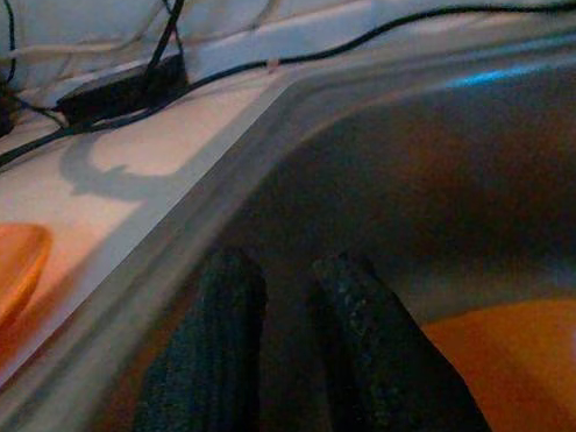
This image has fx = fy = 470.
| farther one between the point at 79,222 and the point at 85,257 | the point at 79,222 |
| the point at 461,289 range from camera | 327 millimetres |
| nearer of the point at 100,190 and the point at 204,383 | the point at 204,383 |
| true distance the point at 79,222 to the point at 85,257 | 49 millimetres |
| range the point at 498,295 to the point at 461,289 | 23 millimetres |
